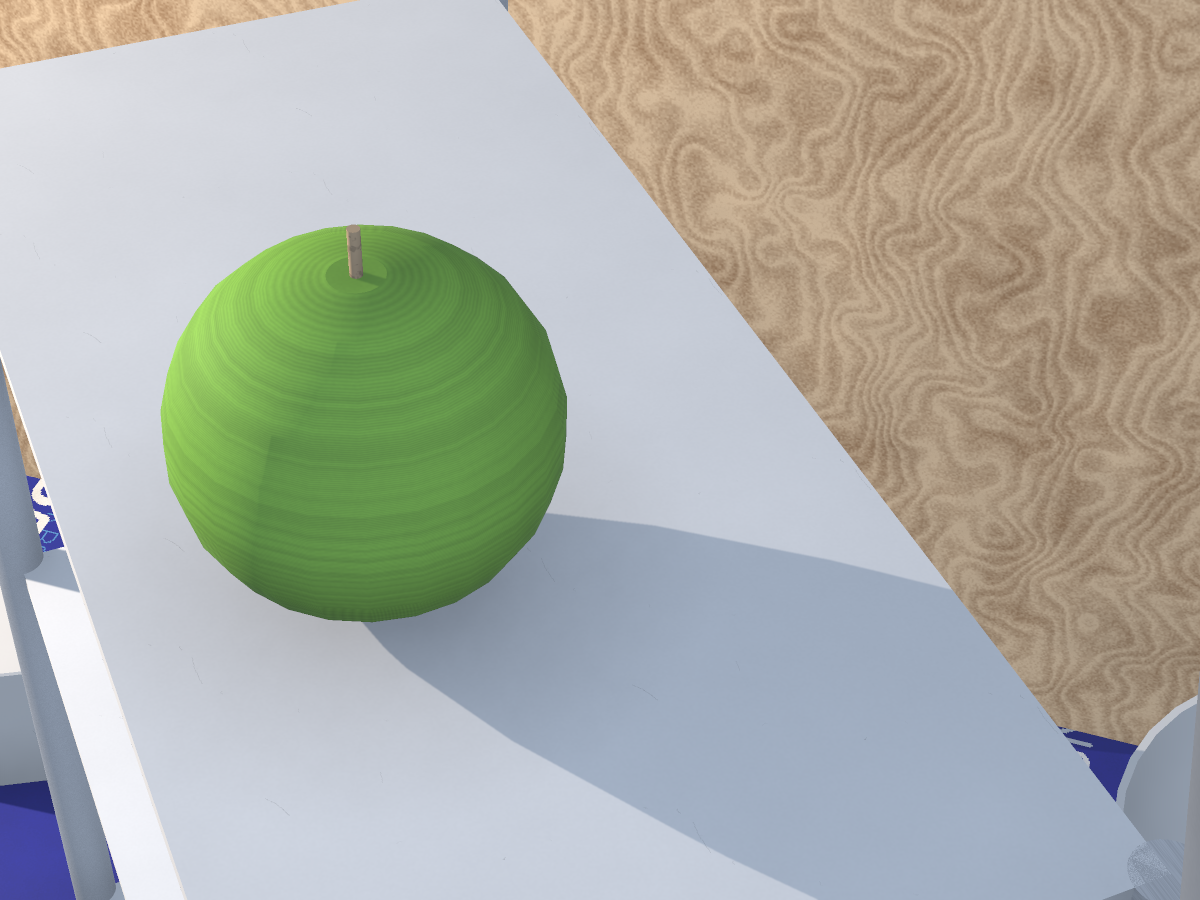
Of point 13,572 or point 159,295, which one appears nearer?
point 159,295

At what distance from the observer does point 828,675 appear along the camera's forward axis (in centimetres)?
40.0

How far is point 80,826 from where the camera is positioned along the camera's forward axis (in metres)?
0.747

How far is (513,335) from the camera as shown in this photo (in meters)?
0.379

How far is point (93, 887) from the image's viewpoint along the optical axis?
771mm

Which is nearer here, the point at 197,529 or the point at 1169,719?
the point at 197,529

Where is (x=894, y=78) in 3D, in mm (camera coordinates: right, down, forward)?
(152, -191, 1067)

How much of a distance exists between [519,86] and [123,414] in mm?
160

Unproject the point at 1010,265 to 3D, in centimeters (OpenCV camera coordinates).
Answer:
(22.2, -10.0, 111.9)

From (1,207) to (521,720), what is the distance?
20.9 centimetres

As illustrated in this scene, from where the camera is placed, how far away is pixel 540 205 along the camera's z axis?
0.515 metres

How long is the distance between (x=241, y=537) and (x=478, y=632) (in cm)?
5.7

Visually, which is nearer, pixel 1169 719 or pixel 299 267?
pixel 299 267

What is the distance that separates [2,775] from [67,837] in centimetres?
8.4

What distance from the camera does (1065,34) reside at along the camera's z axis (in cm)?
102.2

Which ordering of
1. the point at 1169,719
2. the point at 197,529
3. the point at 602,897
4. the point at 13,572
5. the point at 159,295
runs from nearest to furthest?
1. the point at 602,897
2. the point at 197,529
3. the point at 159,295
4. the point at 13,572
5. the point at 1169,719

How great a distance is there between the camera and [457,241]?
50.3 cm

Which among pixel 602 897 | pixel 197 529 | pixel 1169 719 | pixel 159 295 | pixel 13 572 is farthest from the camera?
pixel 1169 719

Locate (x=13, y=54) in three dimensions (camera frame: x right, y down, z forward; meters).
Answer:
(-0.350, -0.236, 1.236)

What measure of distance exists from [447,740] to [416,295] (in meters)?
0.083

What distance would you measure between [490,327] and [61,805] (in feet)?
1.409

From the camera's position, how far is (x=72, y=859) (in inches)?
29.94

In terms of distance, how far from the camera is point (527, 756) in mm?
383
